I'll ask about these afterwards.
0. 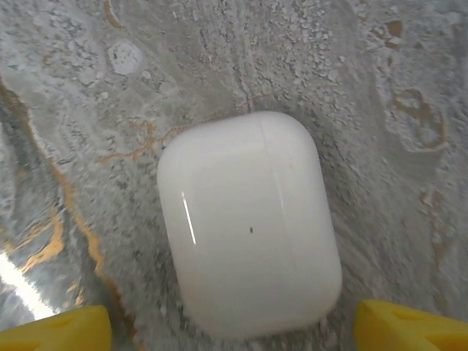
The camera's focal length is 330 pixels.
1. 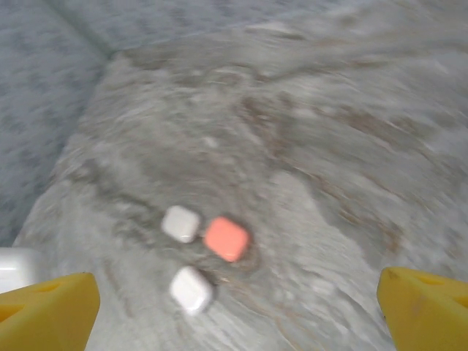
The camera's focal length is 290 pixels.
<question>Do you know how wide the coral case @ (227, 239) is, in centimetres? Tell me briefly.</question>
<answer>Probably around 5.9 cm.</answer>
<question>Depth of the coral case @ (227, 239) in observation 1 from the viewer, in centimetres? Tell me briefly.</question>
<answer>35.5 cm or so.</answer>
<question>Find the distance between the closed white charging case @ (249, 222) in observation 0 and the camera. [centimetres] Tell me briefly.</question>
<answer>About 8.3 cm from the camera.</answer>
